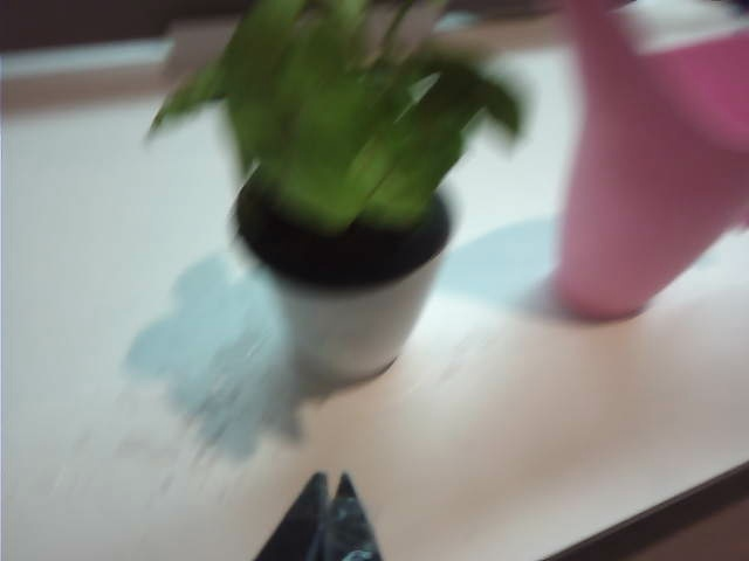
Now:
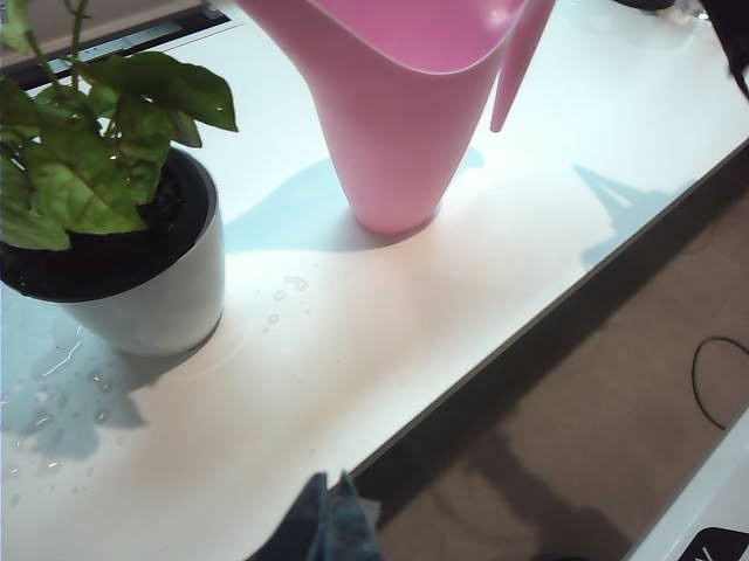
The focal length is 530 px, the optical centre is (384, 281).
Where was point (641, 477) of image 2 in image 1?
out of view
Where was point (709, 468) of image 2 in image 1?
out of view
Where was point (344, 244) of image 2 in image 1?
[538, 313]
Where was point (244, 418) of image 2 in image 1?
[403, 470]
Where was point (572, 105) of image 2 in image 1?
out of view
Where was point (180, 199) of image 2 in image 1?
[412, 223]
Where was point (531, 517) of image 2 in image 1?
out of view
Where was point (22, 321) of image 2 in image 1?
[215, 308]
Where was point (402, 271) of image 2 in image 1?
[599, 359]
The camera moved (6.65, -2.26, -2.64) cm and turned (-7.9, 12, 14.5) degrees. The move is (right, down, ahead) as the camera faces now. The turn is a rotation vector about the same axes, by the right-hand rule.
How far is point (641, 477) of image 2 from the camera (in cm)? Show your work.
Same point in image 1: out of view, so can't triangulate
Depth ~ 108.9 cm
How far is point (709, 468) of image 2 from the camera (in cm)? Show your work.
Same point in image 1: out of view, so can't triangulate
Depth ~ 37.7 cm
